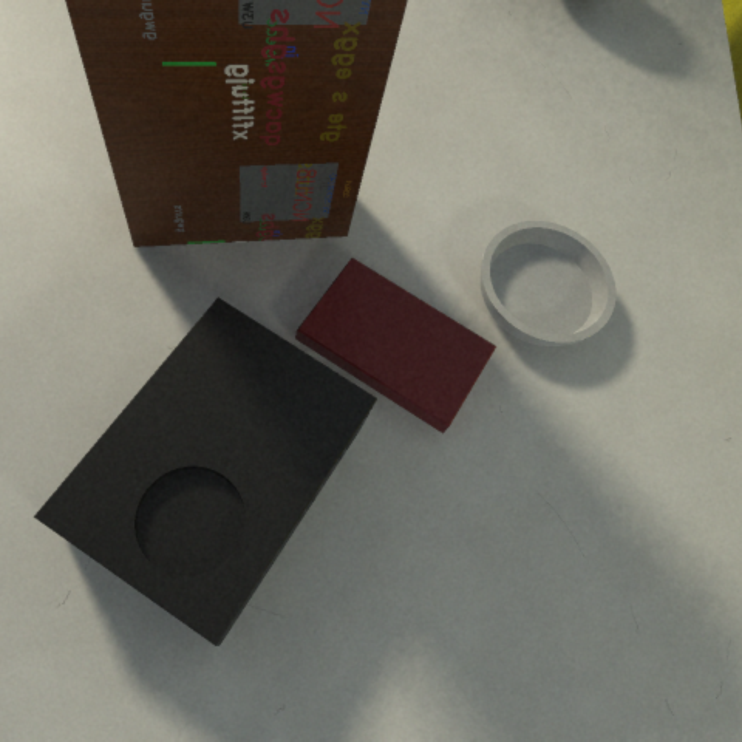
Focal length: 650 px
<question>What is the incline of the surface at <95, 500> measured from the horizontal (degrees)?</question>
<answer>0</answer>
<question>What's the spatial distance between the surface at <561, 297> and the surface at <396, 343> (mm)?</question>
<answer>94</answer>
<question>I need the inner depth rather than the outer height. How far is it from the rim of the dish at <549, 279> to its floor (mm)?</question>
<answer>10</answer>
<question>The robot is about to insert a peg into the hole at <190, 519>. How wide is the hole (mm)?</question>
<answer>38</answer>
